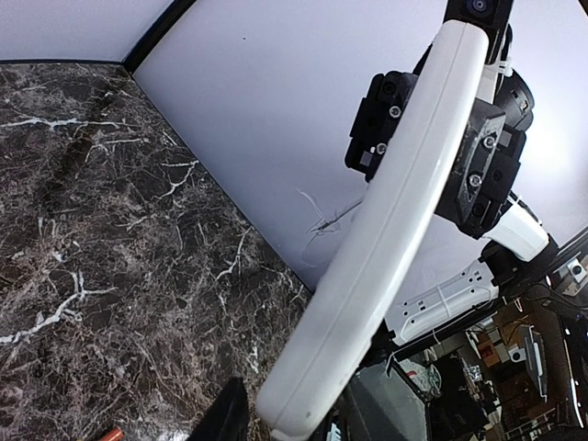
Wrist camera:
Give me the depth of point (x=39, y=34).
Maybe 13.7 in.

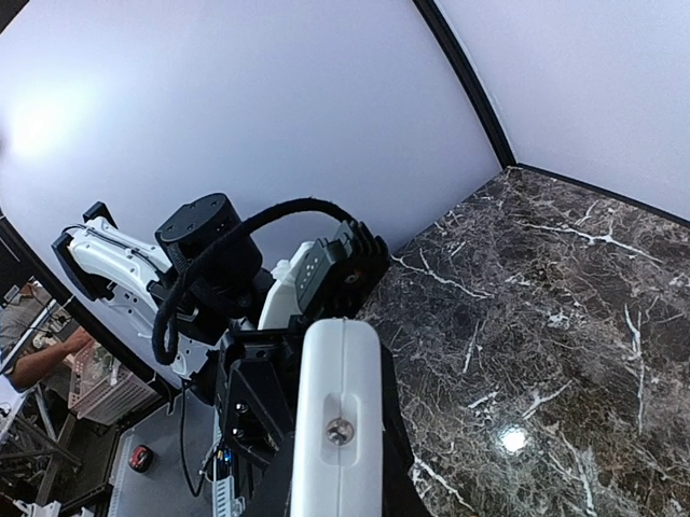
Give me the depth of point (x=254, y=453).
Maybe 7.3 in.

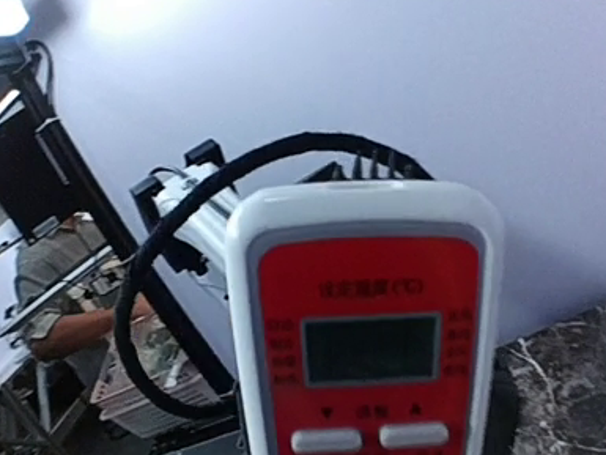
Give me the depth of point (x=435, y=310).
Maybe 4.4 in.

